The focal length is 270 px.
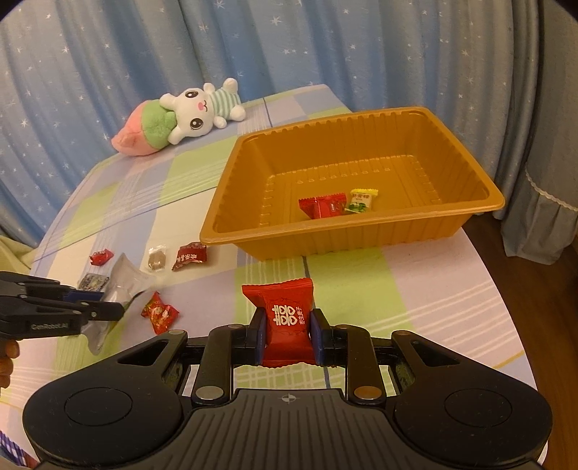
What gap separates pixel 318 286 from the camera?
24.5 cm

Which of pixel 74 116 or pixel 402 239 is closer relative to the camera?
pixel 402 239

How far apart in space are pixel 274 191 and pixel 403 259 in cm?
19.2

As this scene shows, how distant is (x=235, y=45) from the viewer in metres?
0.636

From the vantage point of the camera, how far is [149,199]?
433mm

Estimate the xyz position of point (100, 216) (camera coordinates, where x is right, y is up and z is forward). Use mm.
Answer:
(-386, 71, 457)

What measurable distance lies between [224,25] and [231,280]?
755 mm

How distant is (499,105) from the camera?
0.696m

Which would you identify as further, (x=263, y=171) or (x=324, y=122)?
(x=263, y=171)

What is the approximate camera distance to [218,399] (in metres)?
0.054

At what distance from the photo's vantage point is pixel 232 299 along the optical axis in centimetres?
25.9

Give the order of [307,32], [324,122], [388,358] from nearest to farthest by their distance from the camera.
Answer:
[388,358] → [324,122] → [307,32]

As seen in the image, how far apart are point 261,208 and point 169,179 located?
0.776 feet

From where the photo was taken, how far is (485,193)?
190 mm

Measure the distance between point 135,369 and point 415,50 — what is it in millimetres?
907

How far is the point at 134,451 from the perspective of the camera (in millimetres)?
34

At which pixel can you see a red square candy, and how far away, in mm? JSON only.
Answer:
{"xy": [287, 319], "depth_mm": 127}

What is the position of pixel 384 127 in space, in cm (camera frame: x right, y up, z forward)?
(13.1, 16.6, 32.3)

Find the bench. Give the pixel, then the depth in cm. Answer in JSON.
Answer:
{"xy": [415, 289], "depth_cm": 21.6}
